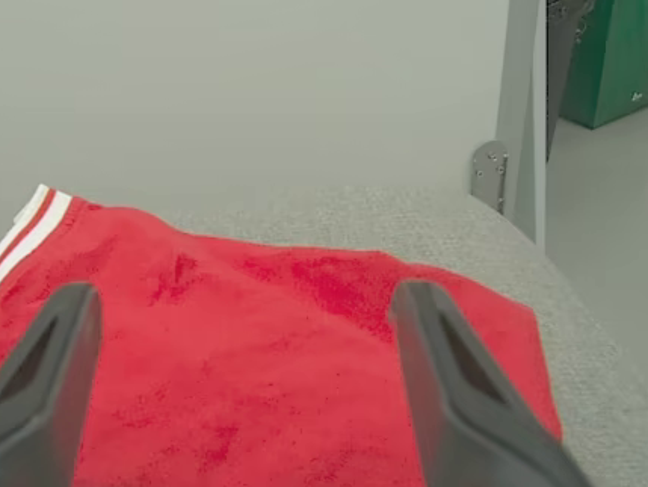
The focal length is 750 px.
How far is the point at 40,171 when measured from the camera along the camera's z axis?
2.242ft

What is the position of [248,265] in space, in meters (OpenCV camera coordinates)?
(-0.029, 0.008, 0.292)

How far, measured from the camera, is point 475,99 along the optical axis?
0.736 m

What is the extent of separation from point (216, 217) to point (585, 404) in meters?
0.213

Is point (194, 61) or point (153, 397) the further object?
point (194, 61)

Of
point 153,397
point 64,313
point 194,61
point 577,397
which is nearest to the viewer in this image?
point 64,313

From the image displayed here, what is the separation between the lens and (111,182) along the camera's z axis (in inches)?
27.65

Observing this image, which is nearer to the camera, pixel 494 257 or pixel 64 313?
pixel 64 313

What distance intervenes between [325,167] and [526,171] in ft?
0.719

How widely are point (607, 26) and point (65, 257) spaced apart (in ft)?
4.135

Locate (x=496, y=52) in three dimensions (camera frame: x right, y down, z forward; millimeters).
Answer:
(157, -176, 712)

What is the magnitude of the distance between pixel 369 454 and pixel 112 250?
0.120 m

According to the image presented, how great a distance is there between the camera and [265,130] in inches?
27.83

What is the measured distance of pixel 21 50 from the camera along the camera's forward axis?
62.1 centimetres

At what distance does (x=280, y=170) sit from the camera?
73.4 centimetres

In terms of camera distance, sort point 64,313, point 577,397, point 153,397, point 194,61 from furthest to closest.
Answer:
point 194,61 > point 577,397 > point 153,397 > point 64,313

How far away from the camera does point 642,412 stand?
0.318 meters

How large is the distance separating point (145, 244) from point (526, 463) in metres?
0.214

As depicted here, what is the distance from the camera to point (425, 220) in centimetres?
42.9

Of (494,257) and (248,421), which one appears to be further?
(494,257)

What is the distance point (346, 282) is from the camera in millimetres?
289

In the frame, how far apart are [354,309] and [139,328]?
83 millimetres

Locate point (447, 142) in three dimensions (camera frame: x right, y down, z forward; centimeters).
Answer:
(12.1, -9.9, 75.9)
